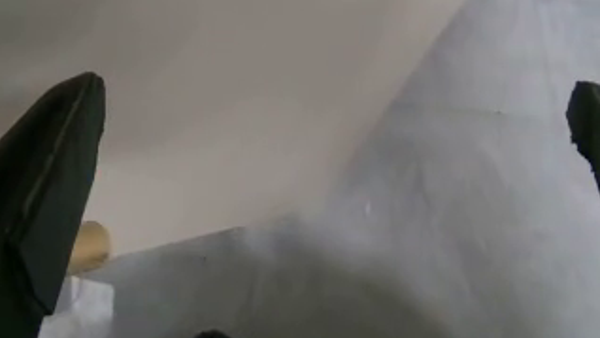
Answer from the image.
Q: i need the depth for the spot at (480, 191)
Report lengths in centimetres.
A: 65.2
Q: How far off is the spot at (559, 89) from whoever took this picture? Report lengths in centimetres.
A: 63.7
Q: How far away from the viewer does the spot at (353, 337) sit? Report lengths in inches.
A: 27.0
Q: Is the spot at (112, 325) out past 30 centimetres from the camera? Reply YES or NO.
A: YES
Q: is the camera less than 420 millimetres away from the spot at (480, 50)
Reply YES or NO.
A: NO
